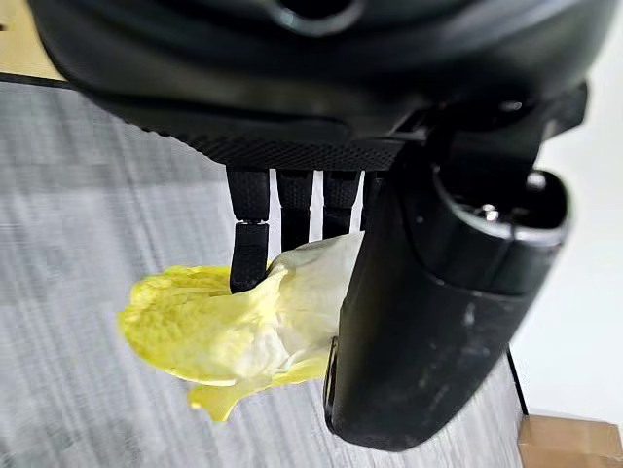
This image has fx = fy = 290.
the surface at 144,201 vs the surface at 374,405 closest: the surface at 374,405
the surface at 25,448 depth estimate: 46 centimetres
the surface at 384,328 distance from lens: 6 centimetres
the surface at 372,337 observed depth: 6 centimetres
